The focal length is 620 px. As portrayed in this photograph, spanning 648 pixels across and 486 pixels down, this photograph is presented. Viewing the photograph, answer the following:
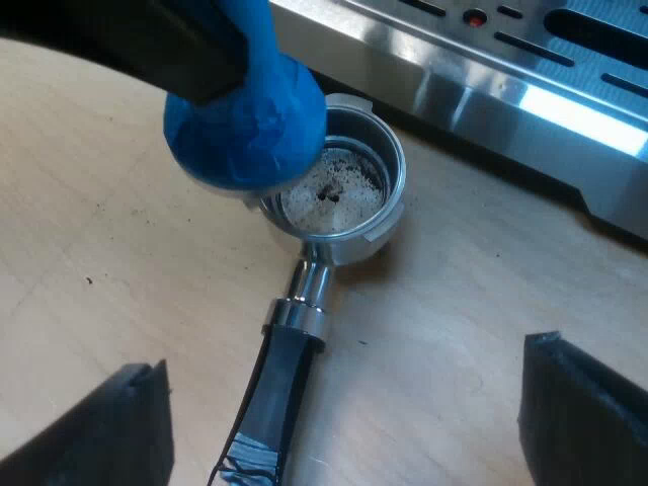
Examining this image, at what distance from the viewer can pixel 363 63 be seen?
28.9 cm

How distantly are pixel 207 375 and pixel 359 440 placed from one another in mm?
70

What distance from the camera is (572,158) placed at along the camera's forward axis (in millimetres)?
262

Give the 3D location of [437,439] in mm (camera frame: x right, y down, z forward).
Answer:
(42, 75, 249)

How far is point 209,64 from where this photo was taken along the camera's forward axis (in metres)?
0.143

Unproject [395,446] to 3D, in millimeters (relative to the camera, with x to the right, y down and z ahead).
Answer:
(25, 77, 249)

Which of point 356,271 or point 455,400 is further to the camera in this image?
point 356,271

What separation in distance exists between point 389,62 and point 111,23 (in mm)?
171

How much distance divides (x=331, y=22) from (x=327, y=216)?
0.327ft

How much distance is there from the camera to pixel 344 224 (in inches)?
9.74

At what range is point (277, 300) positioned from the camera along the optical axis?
24.3cm

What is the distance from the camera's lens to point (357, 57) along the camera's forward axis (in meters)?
0.289

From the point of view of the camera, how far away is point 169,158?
320mm

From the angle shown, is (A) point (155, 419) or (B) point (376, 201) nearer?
(A) point (155, 419)

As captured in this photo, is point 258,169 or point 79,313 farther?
point 79,313

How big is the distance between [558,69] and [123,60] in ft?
0.623

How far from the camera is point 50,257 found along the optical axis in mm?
295

